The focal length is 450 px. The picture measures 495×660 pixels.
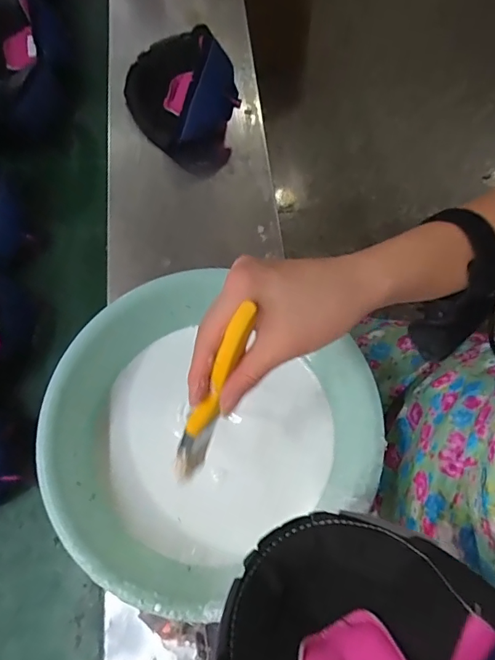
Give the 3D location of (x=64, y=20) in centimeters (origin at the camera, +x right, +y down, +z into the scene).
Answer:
(-28.6, -48.3, 70.8)

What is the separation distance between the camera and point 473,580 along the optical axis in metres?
0.253

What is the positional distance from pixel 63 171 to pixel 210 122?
0.228 meters

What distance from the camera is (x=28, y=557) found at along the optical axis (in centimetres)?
50.6

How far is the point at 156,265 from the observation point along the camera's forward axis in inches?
24.36

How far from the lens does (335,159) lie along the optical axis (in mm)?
1533

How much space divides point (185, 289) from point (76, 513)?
0.238 m

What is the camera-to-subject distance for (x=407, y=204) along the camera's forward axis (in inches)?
61.20

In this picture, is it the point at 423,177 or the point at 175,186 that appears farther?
the point at 423,177

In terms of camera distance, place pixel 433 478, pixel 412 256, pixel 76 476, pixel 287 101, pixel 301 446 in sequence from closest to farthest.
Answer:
1. pixel 412 256
2. pixel 433 478
3. pixel 76 476
4. pixel 301 446
5. pixel 287 101

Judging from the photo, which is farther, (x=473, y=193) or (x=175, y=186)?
(x=473, y=193)

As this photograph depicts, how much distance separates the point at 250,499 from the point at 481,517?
22.9cm

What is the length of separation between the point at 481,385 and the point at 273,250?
0.331 m

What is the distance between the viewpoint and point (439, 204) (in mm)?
1537

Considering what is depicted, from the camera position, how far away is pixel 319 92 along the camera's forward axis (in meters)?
1.441

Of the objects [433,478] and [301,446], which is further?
[301,446]

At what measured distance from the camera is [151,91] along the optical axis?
2.288 ft

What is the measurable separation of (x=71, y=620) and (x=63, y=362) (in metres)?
0.279

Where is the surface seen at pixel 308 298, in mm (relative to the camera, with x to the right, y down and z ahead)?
(37, -19, 272)

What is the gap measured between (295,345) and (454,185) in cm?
147.9

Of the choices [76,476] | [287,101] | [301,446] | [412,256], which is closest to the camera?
[412,256]

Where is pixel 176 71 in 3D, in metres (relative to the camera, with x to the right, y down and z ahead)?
(-0.107, -0.390, 0.685)

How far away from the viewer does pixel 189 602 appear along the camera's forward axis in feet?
1.209
